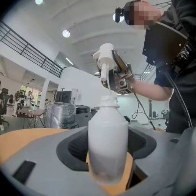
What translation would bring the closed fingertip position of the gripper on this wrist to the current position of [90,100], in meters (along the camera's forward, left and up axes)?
(3.213, 0.476, -0.092)

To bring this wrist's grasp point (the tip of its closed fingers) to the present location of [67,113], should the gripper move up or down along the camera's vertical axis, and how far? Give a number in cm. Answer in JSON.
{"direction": "down", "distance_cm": 37.7}

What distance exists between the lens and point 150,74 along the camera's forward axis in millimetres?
2526

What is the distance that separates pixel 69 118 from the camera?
148.7cm

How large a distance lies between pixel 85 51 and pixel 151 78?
6974 millimetres

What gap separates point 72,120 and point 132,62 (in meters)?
8.112

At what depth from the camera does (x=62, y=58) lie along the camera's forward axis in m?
5.763

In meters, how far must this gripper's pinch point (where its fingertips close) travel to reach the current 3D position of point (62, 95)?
4.021

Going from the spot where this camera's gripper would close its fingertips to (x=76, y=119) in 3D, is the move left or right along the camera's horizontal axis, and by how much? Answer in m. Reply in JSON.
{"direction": "left", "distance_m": 0.461}

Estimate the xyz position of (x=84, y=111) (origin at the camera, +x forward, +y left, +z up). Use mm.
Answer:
(2277, 548, -556)

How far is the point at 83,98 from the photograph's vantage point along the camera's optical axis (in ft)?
11.492

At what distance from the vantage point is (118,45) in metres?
4.124

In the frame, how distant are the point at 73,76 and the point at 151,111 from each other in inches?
408.64

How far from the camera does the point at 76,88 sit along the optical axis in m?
3.820

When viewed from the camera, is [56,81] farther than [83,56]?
No

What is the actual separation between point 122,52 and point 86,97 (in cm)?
592.4

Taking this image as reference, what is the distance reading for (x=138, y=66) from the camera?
5869 millimetres

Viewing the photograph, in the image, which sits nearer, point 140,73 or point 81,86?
point 81,86

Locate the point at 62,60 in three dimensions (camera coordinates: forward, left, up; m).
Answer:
(6.163, 4.674, 4.696)

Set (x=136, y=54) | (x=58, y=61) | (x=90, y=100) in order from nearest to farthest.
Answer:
(x=90, y=100), (x=136, y=54), (x=58, y=61)

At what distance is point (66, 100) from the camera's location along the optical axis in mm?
3291

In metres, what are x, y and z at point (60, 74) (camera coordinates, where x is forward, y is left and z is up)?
(4.833, 3.551, 2.129)

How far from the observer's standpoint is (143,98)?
17.540ft

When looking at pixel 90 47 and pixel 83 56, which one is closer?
pixel 90 47

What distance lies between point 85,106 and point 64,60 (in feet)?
24.164

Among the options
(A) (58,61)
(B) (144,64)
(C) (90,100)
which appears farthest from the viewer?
(A) (58,61)

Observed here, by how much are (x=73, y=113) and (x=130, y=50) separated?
7143mm
